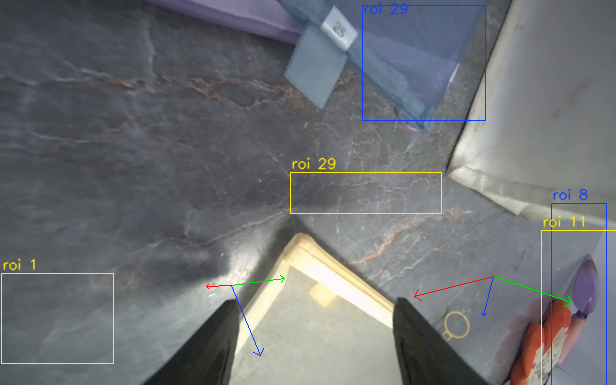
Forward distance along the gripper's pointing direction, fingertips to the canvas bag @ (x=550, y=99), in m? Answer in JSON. {"answer_m": 0.08}
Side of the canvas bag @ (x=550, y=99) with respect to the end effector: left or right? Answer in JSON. {"answer": "right"}
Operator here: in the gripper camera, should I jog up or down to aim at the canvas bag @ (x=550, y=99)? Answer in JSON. {"answer": "up"}
